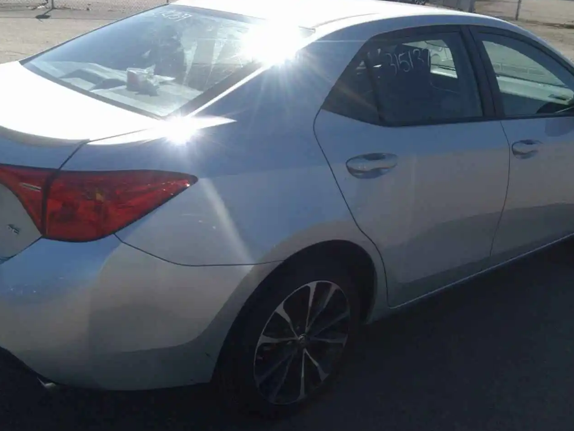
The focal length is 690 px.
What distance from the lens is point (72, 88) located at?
294 centimetres

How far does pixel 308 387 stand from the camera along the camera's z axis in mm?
2996

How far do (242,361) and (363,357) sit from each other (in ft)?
3.29

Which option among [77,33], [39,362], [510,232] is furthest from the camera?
[77,33]

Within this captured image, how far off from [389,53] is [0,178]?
70.8 inches

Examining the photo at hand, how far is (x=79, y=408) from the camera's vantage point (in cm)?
293

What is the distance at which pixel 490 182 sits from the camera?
3458mm

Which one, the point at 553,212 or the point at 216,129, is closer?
the point at 216,129

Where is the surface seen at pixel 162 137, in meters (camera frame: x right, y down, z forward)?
(-0.44, -0.27, 2.40)

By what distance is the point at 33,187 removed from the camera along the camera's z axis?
2303 millimetres

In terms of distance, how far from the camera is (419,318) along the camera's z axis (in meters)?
3.90

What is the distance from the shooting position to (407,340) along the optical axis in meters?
3.67

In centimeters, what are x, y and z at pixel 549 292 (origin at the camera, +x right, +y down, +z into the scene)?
(164, 48, 431)

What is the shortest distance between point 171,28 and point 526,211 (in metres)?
2.15

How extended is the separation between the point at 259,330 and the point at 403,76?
1.43 metres

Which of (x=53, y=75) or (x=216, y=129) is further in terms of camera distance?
(x=53, y=75)

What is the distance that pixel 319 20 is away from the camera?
3164mm

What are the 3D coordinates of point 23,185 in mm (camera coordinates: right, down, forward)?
(-898, -104, 2336)

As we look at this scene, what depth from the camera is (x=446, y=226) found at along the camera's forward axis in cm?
331

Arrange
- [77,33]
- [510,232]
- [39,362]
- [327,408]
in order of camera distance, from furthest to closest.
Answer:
[77,33] → [510,232] → [327,408] → [39,362]

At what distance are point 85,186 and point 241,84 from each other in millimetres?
787

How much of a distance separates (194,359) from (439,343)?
160 cm
